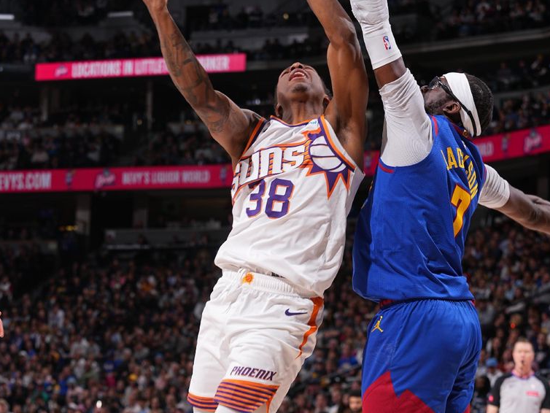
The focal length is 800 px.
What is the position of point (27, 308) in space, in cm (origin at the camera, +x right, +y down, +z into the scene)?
(-677, 278, 2193)

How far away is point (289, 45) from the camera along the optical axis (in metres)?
26.6

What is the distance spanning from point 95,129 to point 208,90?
2488 centimetres

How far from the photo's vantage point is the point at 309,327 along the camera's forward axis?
364 centimetres

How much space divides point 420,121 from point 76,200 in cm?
2692

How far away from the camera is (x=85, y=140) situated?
27.3 meters

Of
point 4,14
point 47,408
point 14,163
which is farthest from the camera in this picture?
point 4,14

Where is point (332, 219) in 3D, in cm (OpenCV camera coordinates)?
(27, 6, 372)

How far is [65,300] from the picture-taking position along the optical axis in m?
22.3

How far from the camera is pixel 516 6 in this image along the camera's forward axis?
24015 millimetres

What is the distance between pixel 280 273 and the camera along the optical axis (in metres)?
3.57

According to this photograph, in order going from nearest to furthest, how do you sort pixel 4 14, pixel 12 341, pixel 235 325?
pixel 235 325 → pixel 12 341 → pixel 4 14

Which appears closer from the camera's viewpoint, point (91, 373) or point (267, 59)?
point (91, 373)

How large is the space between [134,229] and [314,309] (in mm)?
23379

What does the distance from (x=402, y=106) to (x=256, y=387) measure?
1336 millimetres

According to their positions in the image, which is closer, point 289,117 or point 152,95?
point 289,117

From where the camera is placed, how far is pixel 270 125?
3996 millimetres

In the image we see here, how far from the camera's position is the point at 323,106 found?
4.19 metres

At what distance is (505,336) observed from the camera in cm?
1337

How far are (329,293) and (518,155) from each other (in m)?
6.08

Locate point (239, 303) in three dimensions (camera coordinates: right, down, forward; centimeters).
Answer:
(-16, 44, 361)

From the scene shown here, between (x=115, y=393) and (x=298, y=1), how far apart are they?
17206 millimetres
